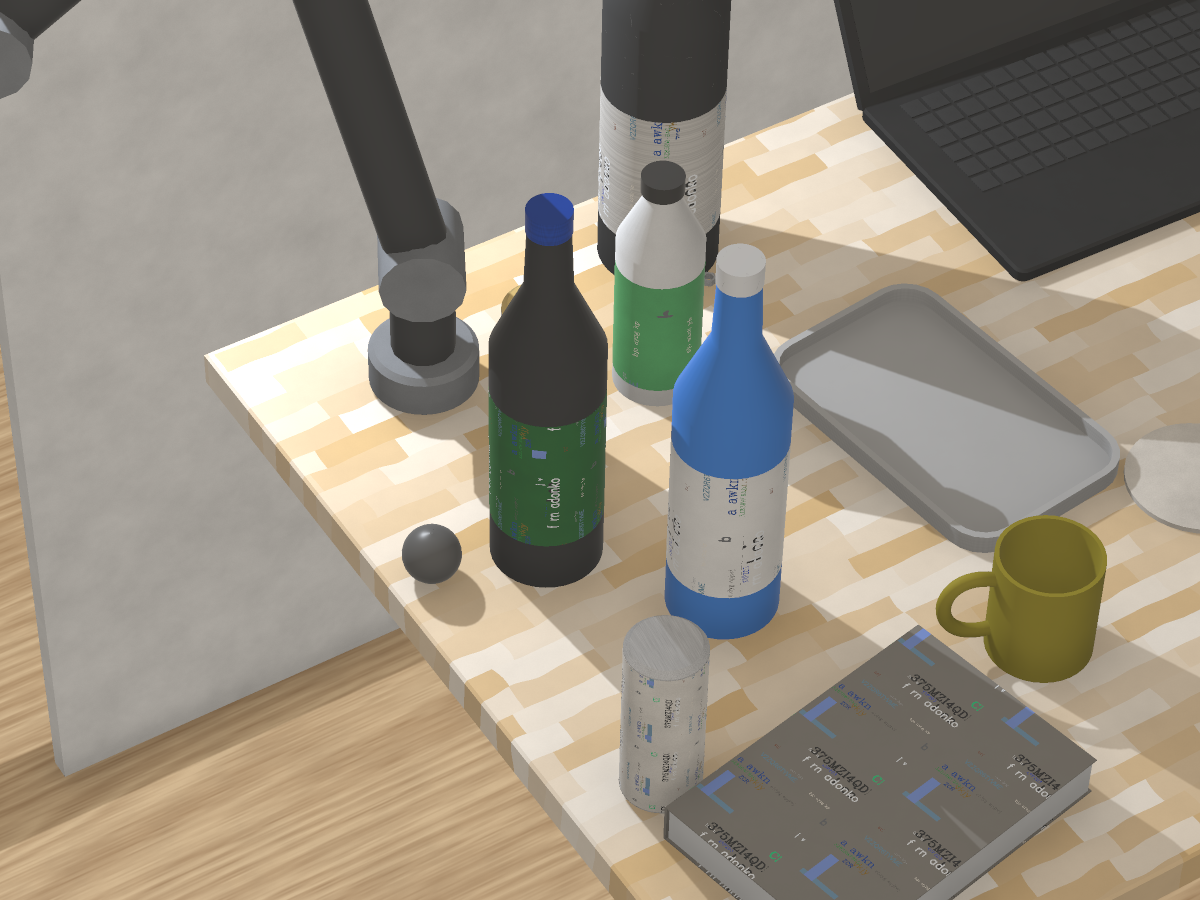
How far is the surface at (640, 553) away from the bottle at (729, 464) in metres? They're about 0.19 metres apart.
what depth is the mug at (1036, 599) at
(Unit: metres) 2.43 metres or so.
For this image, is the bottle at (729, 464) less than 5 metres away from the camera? Yes.
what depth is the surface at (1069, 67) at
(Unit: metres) Around 2.90 metres.
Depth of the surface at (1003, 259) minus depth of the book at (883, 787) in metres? Around 0.38 metres deeper.
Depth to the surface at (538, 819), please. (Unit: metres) That's 3.44 metres.
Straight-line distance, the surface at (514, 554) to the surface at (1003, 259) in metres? Roughly 0.47 metres in a straight line.
